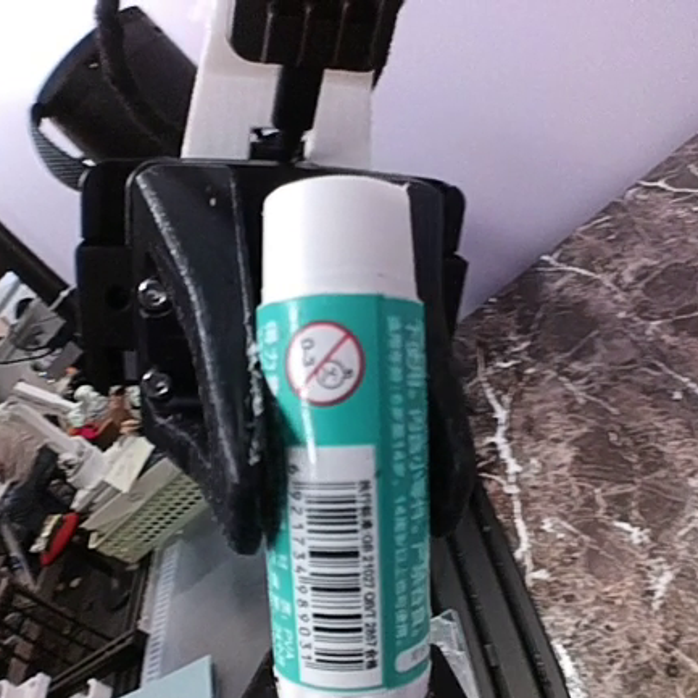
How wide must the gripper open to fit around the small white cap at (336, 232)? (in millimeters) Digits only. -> 20
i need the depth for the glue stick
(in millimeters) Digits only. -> 66
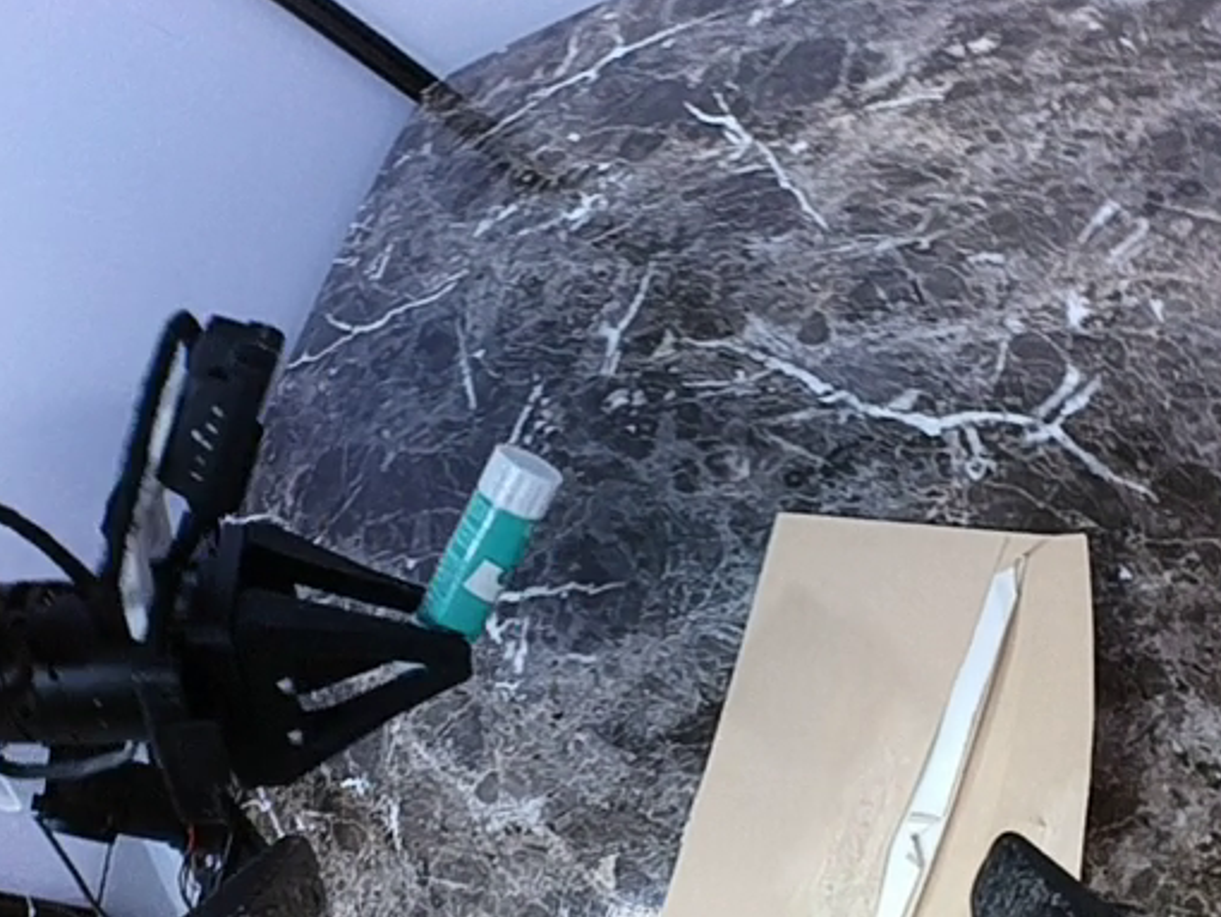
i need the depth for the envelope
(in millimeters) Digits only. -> 250
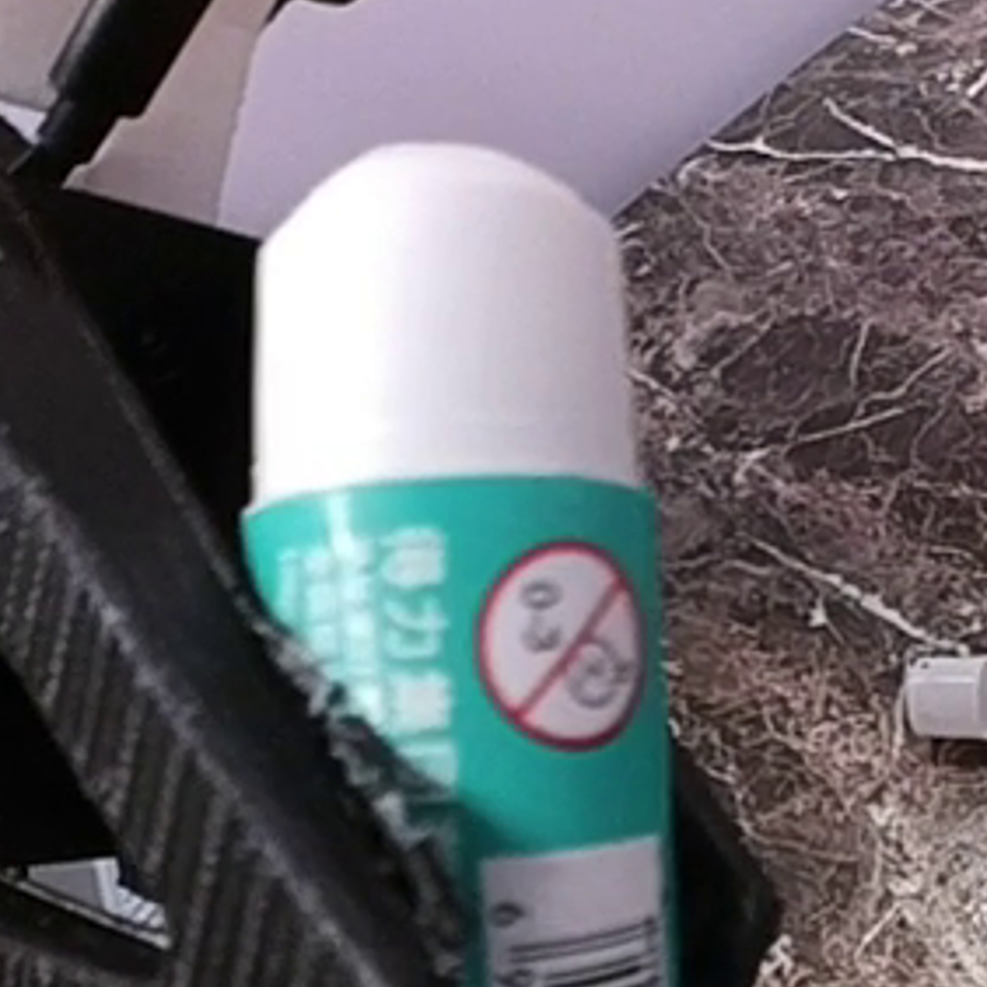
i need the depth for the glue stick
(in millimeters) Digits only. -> 56
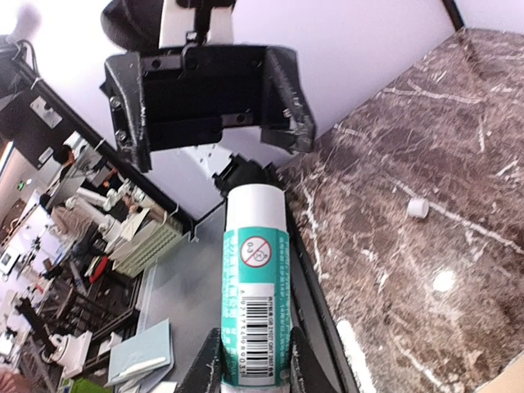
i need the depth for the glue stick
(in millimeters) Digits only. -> 85
